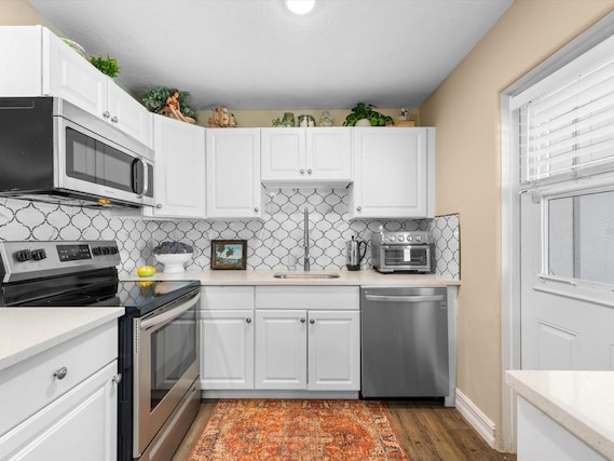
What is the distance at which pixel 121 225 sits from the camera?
248 cm

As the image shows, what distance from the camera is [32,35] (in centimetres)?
141

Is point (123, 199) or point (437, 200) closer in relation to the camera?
point (123, 199)

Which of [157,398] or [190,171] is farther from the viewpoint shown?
[190,171]

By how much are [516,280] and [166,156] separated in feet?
7.91

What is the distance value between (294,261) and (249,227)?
1.68 ft

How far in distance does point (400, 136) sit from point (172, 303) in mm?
2124

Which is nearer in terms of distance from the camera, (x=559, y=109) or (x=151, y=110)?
(x=559, y=109)

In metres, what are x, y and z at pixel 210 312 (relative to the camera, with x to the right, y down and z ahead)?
(-0.69, 0.59, 2.42)

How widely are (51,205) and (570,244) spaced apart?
2.61 m

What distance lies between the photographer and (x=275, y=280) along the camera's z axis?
8.04 ft

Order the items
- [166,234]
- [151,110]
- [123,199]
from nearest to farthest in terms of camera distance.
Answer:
[123,199], [151,110], [166,234]

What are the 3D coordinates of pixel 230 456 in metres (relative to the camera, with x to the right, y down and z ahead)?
(-0.42, 1.23, 1.85)

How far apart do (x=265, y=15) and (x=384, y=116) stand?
1437 millimetres

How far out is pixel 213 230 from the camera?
10.1 ft

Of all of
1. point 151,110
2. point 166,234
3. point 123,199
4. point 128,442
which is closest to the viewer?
point 128,442

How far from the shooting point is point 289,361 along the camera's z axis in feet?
7.97

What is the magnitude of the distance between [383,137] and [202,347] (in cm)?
213

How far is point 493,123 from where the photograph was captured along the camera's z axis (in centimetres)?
193

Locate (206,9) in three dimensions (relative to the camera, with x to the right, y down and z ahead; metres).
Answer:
(-0.52, -1.15, 1.76)

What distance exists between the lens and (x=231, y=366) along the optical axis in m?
2.42

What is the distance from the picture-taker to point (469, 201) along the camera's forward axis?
2203mm

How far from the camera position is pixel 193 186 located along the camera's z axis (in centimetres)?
268
